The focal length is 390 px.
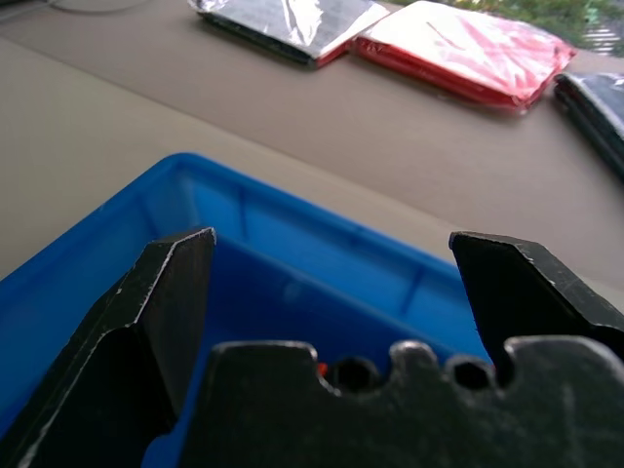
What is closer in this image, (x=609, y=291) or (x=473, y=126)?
(x=609, y=291)

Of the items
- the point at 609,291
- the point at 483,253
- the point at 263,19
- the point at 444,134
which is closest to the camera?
the point at 483,253

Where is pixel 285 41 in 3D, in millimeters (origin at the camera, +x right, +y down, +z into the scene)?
(-25, -207, 414)

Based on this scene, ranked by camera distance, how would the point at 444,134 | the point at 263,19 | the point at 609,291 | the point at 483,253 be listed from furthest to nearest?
the point at 263,19 > the point at 444,134 > the point at 609,291 > the point at 483,253

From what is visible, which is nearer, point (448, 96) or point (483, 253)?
point (483, 253)

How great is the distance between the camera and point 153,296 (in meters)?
0.064

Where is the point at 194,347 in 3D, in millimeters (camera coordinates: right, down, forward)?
(-23, 23, 79)

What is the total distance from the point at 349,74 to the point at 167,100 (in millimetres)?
187

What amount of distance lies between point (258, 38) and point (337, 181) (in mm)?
242

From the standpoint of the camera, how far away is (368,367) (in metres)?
0.057

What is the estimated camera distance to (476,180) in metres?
0.306

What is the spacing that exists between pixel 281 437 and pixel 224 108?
0.343 meters

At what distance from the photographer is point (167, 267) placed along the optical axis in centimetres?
7.0

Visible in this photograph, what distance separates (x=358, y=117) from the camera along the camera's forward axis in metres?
0.355

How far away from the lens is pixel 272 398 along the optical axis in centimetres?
4.9

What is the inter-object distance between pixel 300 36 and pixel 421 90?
144mm

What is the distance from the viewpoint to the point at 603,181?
1.033 feet

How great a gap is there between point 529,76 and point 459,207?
0.206m

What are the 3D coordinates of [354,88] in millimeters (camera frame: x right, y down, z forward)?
(47, -147, 389)

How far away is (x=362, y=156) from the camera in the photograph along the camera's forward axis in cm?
31.7

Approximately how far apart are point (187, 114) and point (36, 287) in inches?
8.62

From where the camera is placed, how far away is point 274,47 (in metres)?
0.425

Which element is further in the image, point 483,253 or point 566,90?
point 566,90
